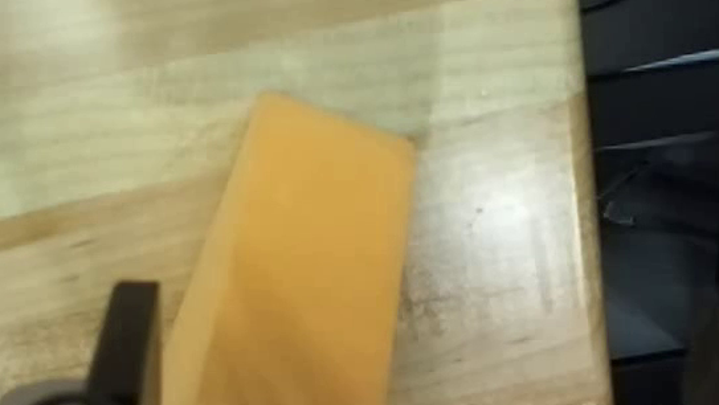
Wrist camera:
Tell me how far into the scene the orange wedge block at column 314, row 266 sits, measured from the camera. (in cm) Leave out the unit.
19.7

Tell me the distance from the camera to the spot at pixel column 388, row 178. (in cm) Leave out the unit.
21.5

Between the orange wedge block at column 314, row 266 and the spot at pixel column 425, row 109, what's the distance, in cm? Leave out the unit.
5.2

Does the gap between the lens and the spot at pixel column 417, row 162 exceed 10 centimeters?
Yes.

